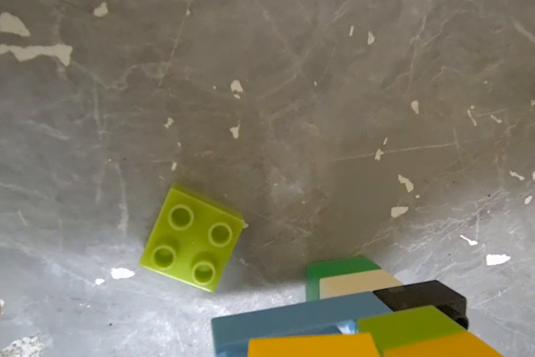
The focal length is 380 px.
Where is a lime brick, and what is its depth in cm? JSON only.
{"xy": [198, 227], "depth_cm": 15.0}
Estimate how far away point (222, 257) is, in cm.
15.4
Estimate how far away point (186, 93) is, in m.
0.157
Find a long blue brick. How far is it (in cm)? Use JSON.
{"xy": [323, 317], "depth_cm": 14.2}
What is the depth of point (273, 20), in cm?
16.0
